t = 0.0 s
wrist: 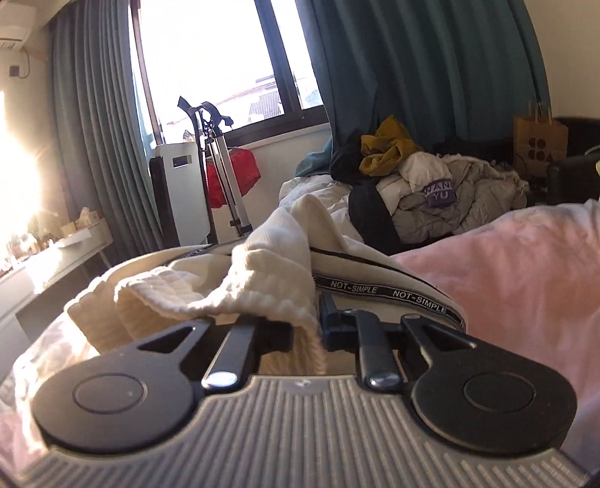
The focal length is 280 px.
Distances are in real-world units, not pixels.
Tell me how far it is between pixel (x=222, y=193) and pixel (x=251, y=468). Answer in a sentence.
The distance is about 1.25 m.

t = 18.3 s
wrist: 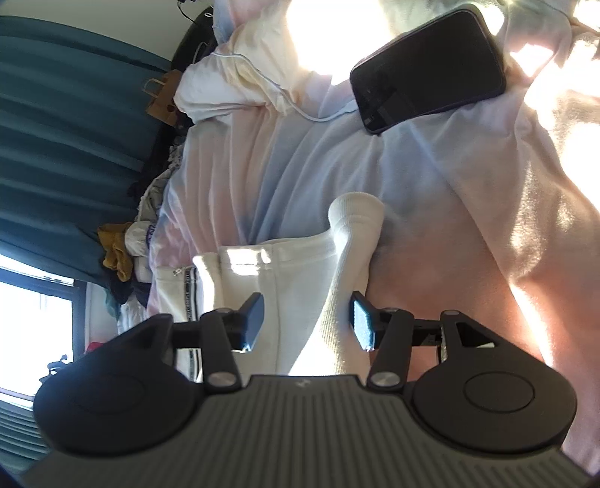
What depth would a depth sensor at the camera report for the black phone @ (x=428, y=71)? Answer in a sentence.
The camera is 0.18 m from the black phone @ (x=428, y=71).

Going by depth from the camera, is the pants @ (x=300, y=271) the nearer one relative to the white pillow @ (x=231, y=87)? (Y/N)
Y

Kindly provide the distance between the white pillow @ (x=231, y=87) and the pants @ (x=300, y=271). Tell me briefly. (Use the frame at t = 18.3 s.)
Just about 0.35 m.

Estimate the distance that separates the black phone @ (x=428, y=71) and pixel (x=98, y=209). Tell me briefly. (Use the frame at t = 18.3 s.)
roughly 1.60 m

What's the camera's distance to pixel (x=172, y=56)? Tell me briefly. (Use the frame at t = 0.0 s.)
About 1.31 m.

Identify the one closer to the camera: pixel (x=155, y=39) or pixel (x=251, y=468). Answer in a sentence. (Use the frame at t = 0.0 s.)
It's pixel (x=251, y=468).

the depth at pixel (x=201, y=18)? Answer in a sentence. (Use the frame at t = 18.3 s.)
I'd estimate 0.99 m.

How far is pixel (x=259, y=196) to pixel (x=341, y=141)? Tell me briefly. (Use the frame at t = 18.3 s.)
Looks like 0.12 m.

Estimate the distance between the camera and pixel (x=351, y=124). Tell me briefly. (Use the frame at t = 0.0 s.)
Somewhere near 1.15 m.

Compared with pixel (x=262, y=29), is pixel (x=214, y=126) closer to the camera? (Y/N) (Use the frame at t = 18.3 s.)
N

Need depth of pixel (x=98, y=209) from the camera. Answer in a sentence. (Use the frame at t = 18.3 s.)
That's 1.21 m.

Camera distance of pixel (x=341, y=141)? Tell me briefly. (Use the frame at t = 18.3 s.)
Roughly 0.27 m from the viewpoint.

